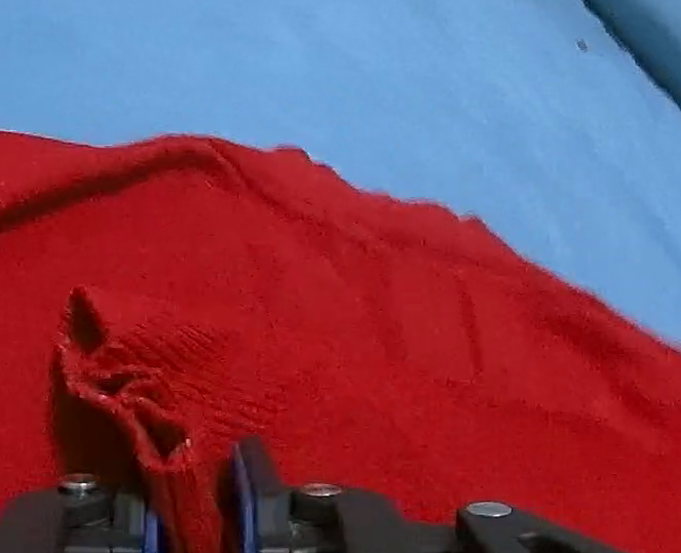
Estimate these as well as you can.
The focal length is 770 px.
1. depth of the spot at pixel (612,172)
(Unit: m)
The depth is 0.454 metres.
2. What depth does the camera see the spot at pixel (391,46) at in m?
The depth is 0.419 metres.
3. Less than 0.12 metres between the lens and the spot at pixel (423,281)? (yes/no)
no
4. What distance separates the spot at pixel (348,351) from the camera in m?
Approximately 0.194 metres.
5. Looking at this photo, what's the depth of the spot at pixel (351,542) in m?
The spot at pixel (351,542) sits about 0.091 metres away.
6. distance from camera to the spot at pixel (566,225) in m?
Close to 0.352 metres.
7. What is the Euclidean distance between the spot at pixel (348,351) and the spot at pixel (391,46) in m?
Estimated: 0.270 metres.
